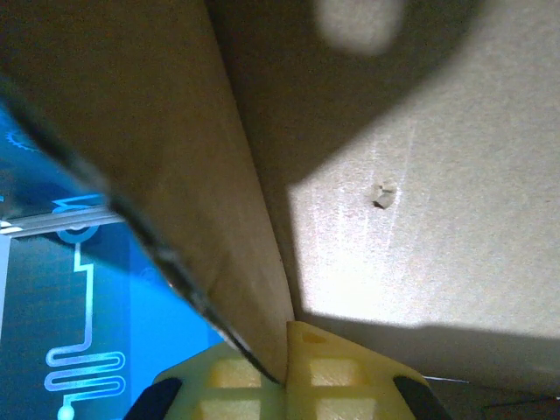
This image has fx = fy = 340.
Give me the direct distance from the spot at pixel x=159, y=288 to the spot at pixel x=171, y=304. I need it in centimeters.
~5.1 centimeters
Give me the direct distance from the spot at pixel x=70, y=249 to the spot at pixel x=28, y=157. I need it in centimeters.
~33.8 centimeters
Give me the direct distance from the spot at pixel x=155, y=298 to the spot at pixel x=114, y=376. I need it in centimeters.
~19.6 centimeters
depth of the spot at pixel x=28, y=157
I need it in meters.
~0.631 meters
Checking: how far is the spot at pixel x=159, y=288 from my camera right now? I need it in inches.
~33.2 inches
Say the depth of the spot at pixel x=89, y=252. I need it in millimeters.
~884 millimeters
